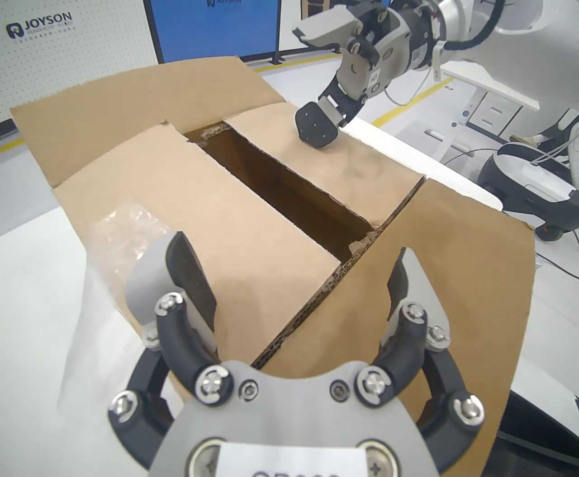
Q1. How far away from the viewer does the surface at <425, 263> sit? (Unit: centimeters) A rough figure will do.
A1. approximately 17 cm

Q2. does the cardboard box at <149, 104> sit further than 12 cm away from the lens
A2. yes

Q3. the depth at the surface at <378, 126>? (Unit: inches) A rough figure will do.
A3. approximately 81 in

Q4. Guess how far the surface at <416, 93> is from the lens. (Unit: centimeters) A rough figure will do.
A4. approximately 259 cm

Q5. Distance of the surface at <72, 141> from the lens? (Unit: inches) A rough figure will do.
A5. approximately 8 in

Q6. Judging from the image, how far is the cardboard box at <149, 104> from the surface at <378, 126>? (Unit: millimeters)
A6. approximately 2273 mm

